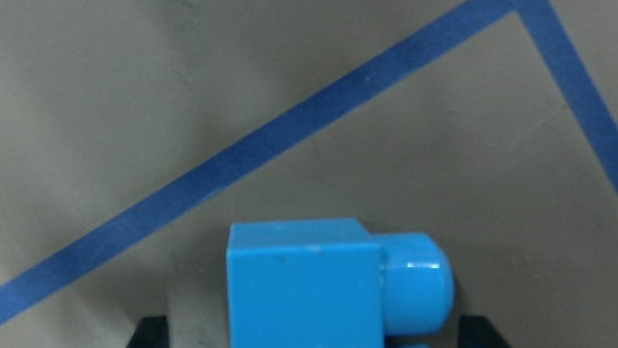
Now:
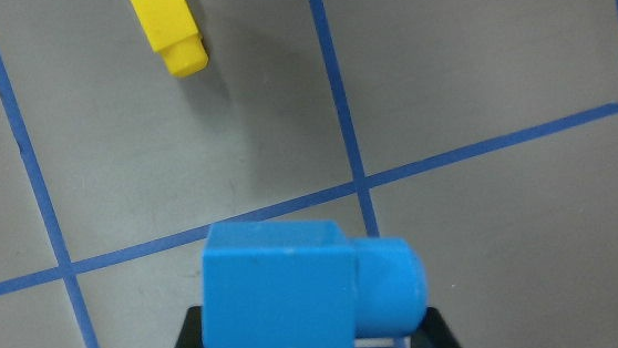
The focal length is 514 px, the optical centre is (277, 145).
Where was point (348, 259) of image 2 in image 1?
moved
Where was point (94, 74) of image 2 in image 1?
out of view
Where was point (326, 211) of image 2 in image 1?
[447, 81]
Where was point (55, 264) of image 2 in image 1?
out of view
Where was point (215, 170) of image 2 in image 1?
[128, 47]
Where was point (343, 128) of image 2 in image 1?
out of view
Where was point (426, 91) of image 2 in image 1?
out of view
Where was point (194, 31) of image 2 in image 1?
out of view
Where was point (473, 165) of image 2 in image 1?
out of view
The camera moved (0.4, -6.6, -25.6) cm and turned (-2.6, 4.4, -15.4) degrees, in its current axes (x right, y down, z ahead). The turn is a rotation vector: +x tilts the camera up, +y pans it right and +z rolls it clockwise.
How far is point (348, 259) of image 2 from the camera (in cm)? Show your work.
Match in image 1: it moved, so can't triangulate
Depth ≈ 12.6 cm
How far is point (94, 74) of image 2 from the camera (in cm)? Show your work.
Match in image 1: out of view, so can't triangulate
Depth ≈ 38.2 cm
